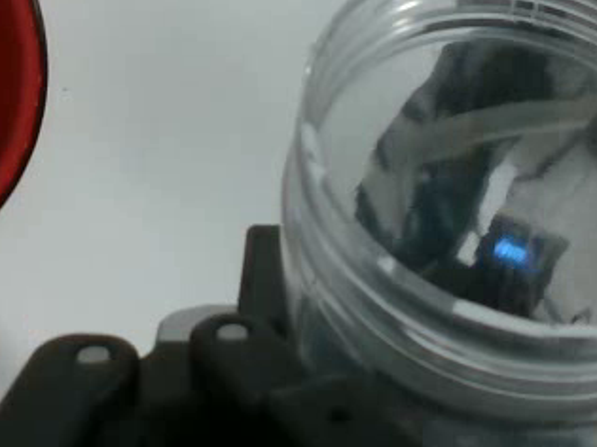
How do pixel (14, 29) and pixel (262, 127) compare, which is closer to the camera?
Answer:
pixel (14, 29)
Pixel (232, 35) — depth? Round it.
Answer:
47 centimeters
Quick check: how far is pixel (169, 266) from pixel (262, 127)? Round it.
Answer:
7 centimeters
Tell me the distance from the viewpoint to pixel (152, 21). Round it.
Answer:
45 centimeters
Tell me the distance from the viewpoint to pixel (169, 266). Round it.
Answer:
44 centimeters
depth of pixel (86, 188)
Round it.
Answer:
42 centimeters
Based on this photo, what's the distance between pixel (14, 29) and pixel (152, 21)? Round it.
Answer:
10 centimeters
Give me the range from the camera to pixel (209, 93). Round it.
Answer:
46 centimeters
